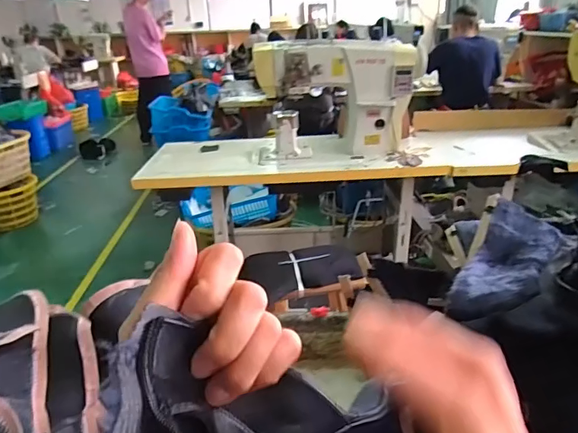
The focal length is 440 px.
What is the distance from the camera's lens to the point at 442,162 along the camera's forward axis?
1573mm

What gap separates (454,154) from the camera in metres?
1.592

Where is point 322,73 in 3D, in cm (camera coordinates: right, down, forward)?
(11.5, -49.7, 151.7)

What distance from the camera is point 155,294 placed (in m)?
0.214

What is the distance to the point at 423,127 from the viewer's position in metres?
1.919

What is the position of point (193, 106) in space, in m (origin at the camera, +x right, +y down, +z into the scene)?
(-0.571, -0.658, 2.621)

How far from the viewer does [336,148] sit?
5.587 feet

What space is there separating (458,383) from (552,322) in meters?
0.305

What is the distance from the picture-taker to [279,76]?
1511mm

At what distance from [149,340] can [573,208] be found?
286.6 cm

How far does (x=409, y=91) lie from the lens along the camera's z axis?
1.511 meters

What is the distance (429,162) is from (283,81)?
0.600 m

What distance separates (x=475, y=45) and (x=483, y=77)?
0.187 meters

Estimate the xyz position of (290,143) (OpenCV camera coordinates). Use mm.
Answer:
(7, -274, 1635)

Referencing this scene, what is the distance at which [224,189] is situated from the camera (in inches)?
68.88

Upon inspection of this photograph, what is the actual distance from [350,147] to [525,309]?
4.204 ft

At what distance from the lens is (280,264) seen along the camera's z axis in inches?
56.50

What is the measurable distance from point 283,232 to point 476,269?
5.405 feet

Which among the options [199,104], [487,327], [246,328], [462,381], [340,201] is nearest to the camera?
[462,381]

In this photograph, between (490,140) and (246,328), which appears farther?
(490,140)

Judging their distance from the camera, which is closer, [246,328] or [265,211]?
[246,328]

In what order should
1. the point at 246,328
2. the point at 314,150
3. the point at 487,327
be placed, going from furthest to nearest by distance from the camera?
the point at 314,150
the point at 487,327
the point at 246,328

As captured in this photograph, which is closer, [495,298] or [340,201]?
[495,298]
